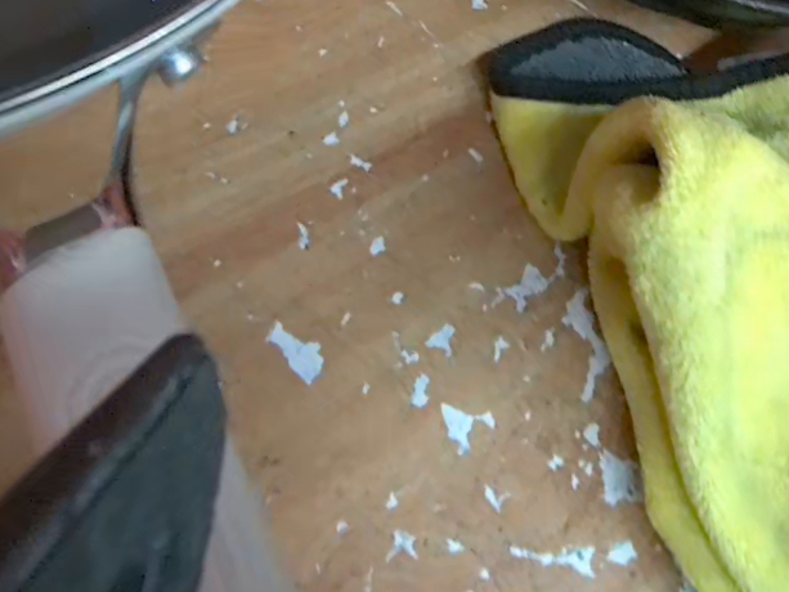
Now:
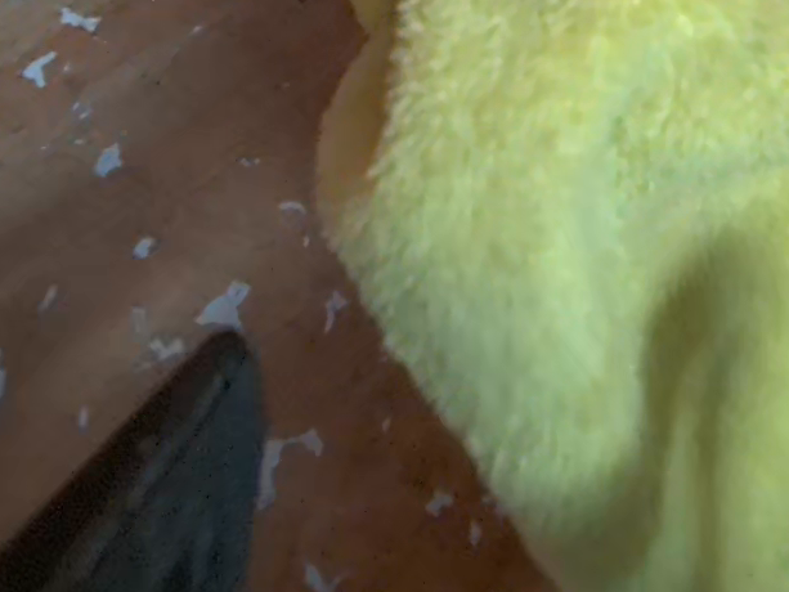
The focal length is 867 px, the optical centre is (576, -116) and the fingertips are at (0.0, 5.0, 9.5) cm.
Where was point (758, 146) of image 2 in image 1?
[775, 222]
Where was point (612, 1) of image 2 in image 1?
[735, 153]
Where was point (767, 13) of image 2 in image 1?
[780, 170]
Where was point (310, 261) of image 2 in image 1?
[486, 319]
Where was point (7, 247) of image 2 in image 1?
[322, 287]
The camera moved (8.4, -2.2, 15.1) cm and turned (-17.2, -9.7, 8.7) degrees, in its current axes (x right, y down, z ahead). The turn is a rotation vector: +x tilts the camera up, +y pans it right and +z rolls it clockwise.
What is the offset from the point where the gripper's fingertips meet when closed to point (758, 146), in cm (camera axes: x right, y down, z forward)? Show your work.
In image 1: (775, 222)
Lens distortion: small, but non-square pixels can throw off triangulation
Depth ≈ 11.7 cm
Right of the camera ≈ 2.5 cm
Down from the camera ≈ 3.3 cm
Offset = (right, down, depth) − fingertips = (2.5, 3.3, 11.7) − (0.0, 5.0, 9.5) = (2.5, -1.7, 2.2) cm
Between the fingers? no
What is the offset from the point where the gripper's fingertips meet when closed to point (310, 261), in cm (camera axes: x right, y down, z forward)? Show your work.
In image 1: (486, 319)
Lens distortion: small
Without the rotation = (486, 319) rotated by (17.2, 9.7, -8.7) degrees = (677, 26)
Disparity in x = 677 − 310 = 367 px
Pixels from centre = 677 − 576 = 101 px
Depth = (focal length × move right − pixels from centre × move ahead) ÷ disparity = (867 × 8.4 − 101 × 15.1) ÷ 367 = (7282.8 − 1525.1) ÷ 367 = 5757.7 ÷ 367 = 15.7 cm
Right of the camera ≈ -4.8 cm
Down from the camera ≈ 6.4 cm
Offset = (right, down, depth) − fingertips = (-4.8, 6.4, 15.7) − (0.0, 5.0, 9.5) = (-4.8, 1.4, 6.2) cm
Between the fingers? no
